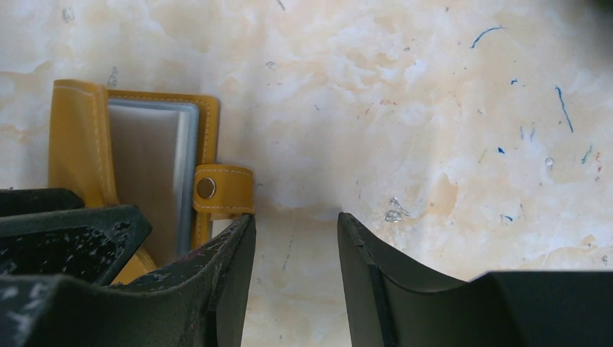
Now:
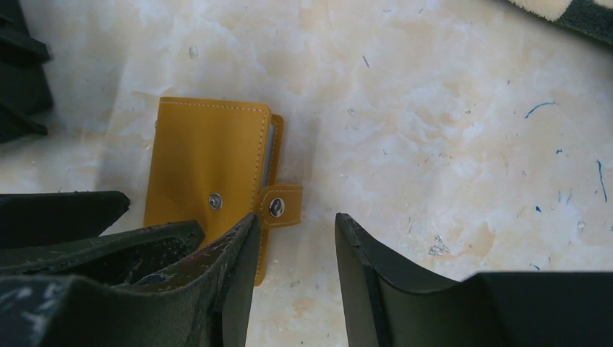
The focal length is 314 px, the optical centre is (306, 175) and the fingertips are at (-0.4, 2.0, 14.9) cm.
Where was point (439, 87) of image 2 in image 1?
[369, 24]
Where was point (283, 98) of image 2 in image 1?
[188, 59]
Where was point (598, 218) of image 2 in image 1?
[566, 152]
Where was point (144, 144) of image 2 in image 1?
[20, 137]
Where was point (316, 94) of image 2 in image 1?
[227, 49]
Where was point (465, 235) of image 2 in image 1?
[425, 192]
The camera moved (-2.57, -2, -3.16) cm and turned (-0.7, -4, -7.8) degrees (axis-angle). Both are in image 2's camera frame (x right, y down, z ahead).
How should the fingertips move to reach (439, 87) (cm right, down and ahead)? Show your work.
In image 1: (369, 24)
Lens distortion: small
With the camera's turn undone = (369, 24) rotated by (0.7, 4, 7.8) degrees = (413, 28)
Parallax in y = 28 - 87 = -59 px
Pixels from centre = 28 - 175 = -147 px
Depth = (focal length * move down - pixels from centre * move ahead) / parallax = (314 * (-2) - (-147) * (-3.16)) / (-59) = (-628 - 464.52) / (-59) = -1092.52 / (-59) = 18.5 cm
Right of the camera = (x - centre x) * depth / focal length = (439 - 306) * 18.5 / 314 = 7.8 cm
Down from the camera = (y - centre y) * depth / focal length = (87 - 175) * 18.5 / 314 = -5.2 cm
Offset = (right, down, depth) - fingertips = (7.8, -5.2, 18.5) - (-0.4, 2.0, 14.9) = (8.2, -7.2, 3.6) cm
Between the fingers? no
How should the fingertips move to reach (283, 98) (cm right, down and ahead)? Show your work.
In image 1: (188, 59)
Lens distortion: small
With the camera's turn undone = (188, 59) rotated by (0.7, 4, 7.8) degrees = (228, 44)
Parallax in x = 228 - 283 = -55 px
Pixels from centre = 228 - 306 = -78 px
Depth = (focal length * move right - pixels from centre * move ahead) / parallax = (314 * (-2.57) - (-78) * (-3.16)) / (-55) = (-806.98 - 246.48) / (-55) = -1053.46 / (-55) = 19.2 cm
Right of the camera = (x - centre x) * depth / focal length = (283 - 306) * 19.2 / 314 = -1.4 cm
Down from the camera = (y - centre y) * depth / focal length = (98 - 175) * 19.2 / 314 = -4.7 cm
Offset = (right, down, depth) - fingertips = (-1.4, -4.7, 19.2) - (-0.4, 2.0, 14.9) = (-1.0, -6.7, 4.3) cm
Between the fingers? no
